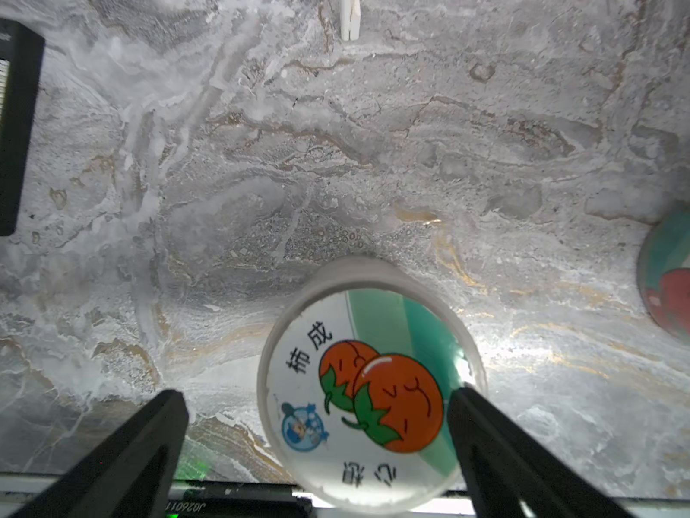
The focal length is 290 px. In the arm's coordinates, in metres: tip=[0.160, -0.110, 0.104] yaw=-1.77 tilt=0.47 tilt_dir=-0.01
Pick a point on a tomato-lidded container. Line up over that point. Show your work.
Tomato-lidded container: pixel (371, 353)
Going straight down, the gripper lands at: (320, 390)
Gap right in the picture ~ 0.018 m
Gap up in the picture ~ 0.014 m
Picture right, in the arm's axes = (cos(yaw), sin(yaw)) = (cos(-1.77), sin(-1.77)) = (-0.198, -0.980)
Picture up, in the arm's axes = (-sin(yaw), cos(yaw)) = (0.980, -0.198)
Move = gap right * picture right + gap up * picture up = 0.018 * (-0.198, -0.980) + 0.014 * (0.980, -0.198) = (0.010, -0.020) m
Target = tip + move = (0.160, -0.110) + (0.010, -0.020) = (0.170, -0.130) m
Length of the move = sqrt(0.010**2 + (-0.020)**2) = 0.022 m
Lined up already (within 0.02 m)? 0.022 >= 0.02, so no
